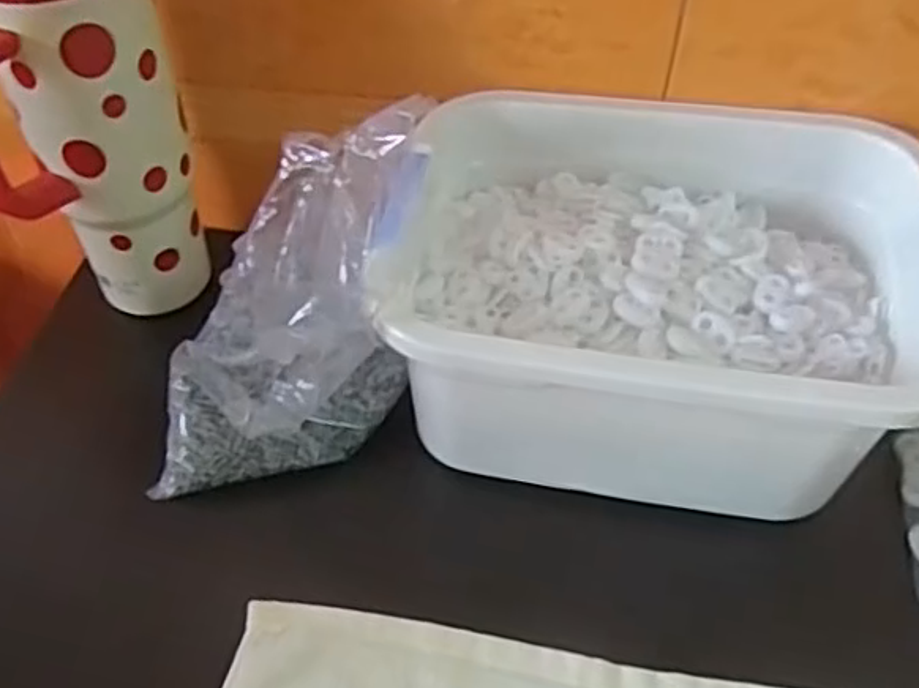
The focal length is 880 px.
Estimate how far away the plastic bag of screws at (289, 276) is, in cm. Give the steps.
Opposite edges: (428, 100), (150, 497)
True size ≈ 24.3 cm
Size in pixels = sqrt((428 - 150)^2 + (497 - 100)^2) = 485 px
Depth = focal length * true size / size in pixels = 880 * 24.3 / 485 = 44.1 cm
